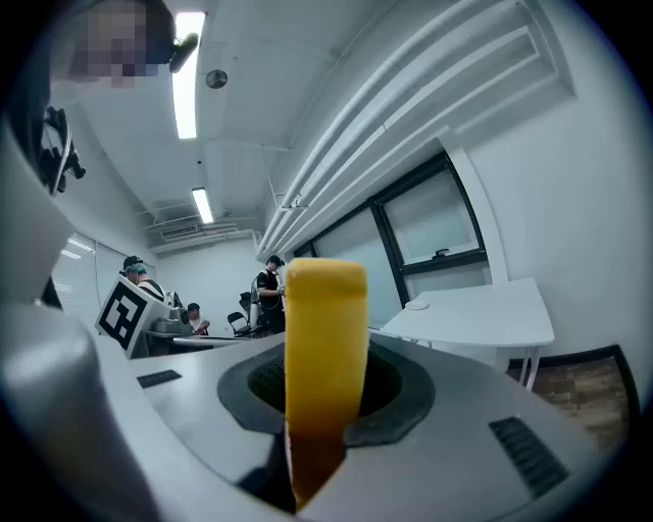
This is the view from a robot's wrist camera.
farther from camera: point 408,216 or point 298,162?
point 298,162
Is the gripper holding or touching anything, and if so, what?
No held object is clearly visible; a yellow, block-shaped piece stands in front of the camera and may be part of the gripper itself.
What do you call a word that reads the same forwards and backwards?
A palindrome
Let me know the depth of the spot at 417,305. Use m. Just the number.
0.91
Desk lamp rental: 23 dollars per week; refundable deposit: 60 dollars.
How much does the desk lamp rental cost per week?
23 dollars
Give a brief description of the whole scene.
This is a wide, fisheye view of a white room with strip lights on the ceiling, pipes along the upper wall and dark-framed windows. A yellow upright piece stands in the foreground, with a white table to the right. Several people are around the room, and a black-and-white square marker is on the left.
